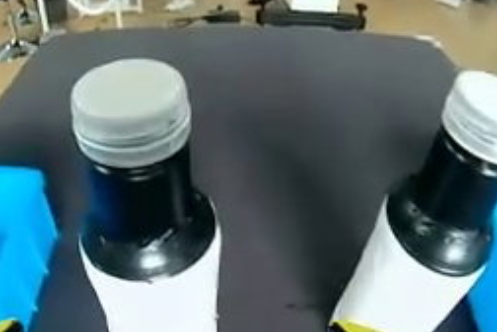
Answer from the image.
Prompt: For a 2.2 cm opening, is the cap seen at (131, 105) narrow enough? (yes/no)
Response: no

